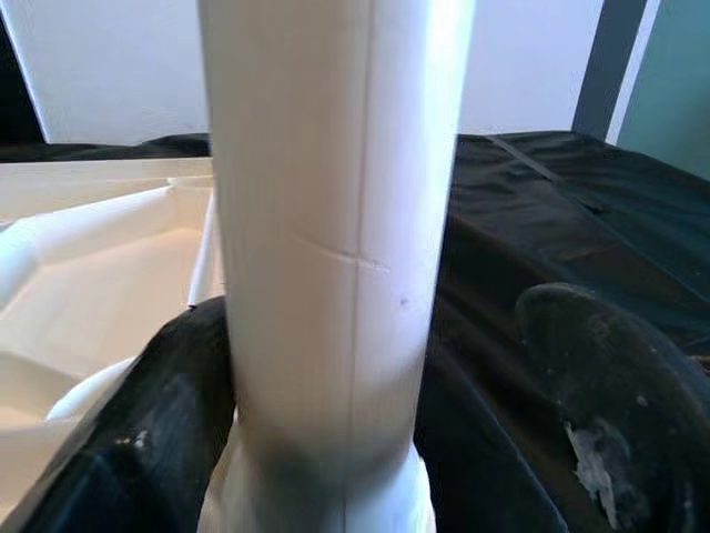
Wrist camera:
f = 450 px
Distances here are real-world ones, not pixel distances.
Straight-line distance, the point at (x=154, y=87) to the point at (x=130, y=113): 43 mm.
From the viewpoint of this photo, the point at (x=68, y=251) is 245 mm away.
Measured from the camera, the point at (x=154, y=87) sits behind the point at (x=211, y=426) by 435 mm.
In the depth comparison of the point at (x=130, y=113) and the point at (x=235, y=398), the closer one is the point at (x=235, y=398).
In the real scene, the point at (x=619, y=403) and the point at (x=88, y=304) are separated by 217 mm, point to point.
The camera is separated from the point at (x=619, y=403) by 68 mm.
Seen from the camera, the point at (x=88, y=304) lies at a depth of 208 mm.
